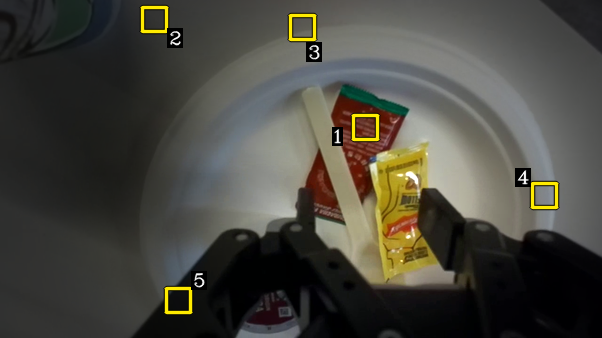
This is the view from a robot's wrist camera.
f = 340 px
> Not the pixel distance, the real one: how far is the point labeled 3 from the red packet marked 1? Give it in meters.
0.059
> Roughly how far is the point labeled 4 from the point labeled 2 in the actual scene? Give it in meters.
0.225
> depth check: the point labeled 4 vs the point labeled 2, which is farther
point labeled 4
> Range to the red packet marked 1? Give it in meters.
0.181
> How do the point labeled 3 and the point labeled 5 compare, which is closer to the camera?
point labeled 5
